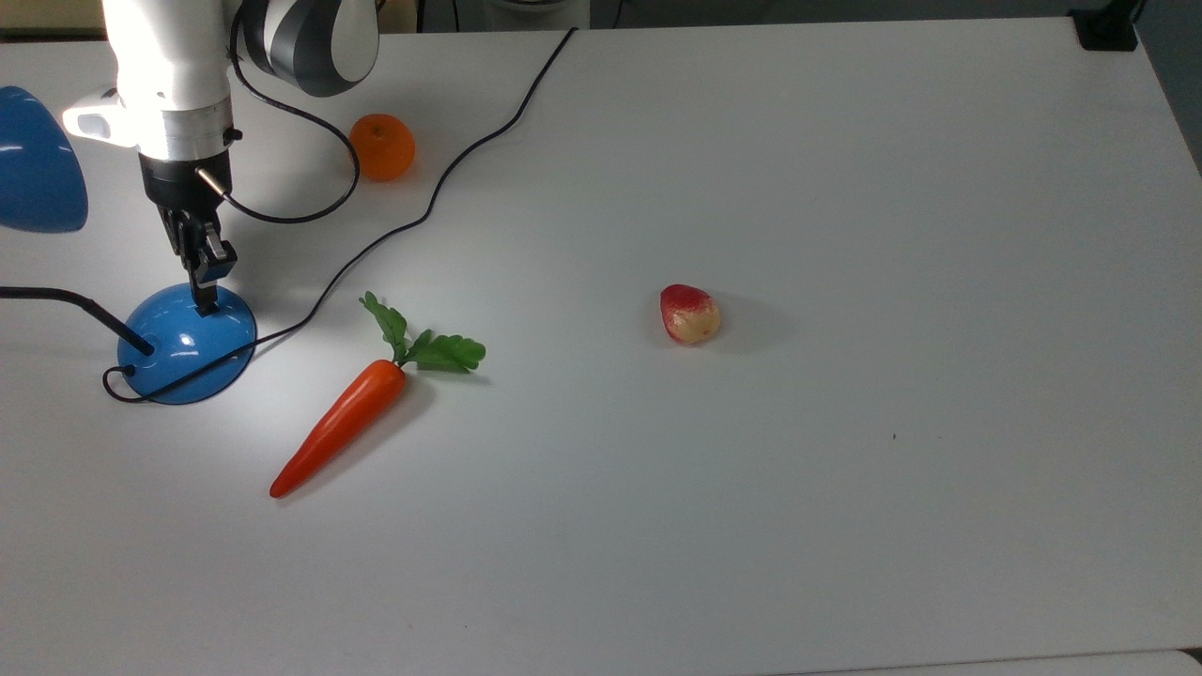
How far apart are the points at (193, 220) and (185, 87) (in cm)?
13.4
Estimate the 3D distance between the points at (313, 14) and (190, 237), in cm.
25.1
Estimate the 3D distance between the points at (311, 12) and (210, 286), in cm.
31.1
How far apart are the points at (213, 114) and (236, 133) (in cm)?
3.3
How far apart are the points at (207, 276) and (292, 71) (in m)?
0.22
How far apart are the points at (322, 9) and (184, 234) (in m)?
0.26
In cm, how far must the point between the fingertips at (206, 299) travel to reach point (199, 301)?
1.2
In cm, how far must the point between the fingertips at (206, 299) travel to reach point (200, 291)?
2.0
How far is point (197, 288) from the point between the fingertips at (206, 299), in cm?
2.3
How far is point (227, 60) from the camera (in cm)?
74.0
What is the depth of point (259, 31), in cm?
70.0
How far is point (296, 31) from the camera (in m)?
0.69
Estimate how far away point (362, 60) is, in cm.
72.6
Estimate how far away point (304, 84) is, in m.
0.72
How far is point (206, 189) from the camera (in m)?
0.75
